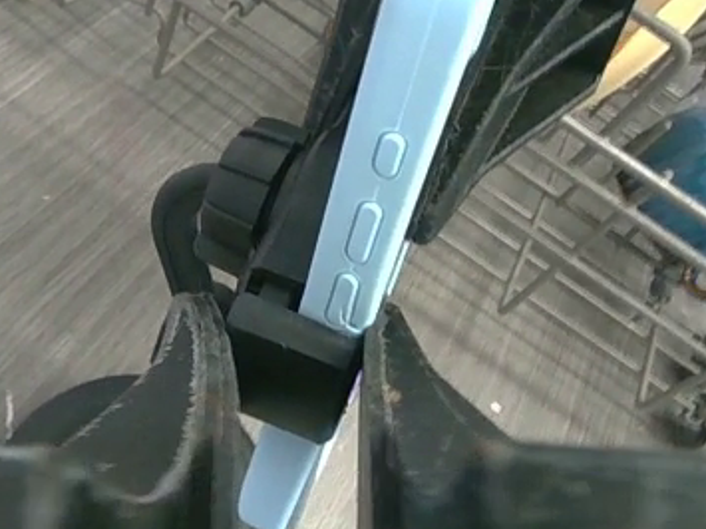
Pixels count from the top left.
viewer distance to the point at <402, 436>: 87 mm
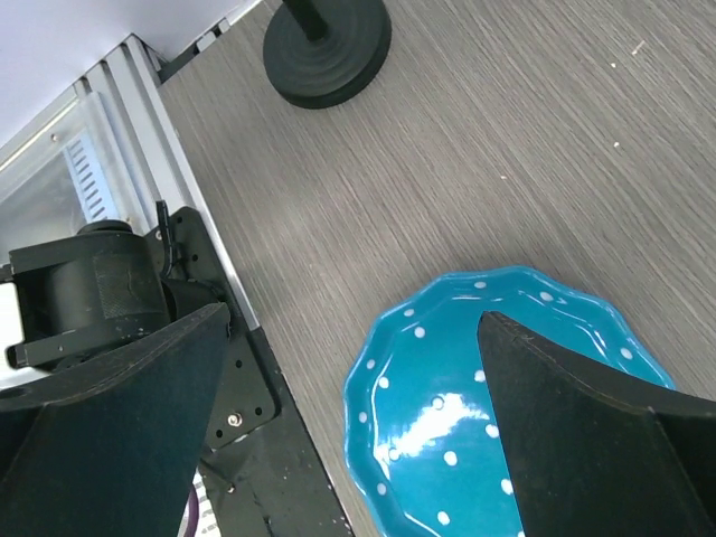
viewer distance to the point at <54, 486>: 66 mm
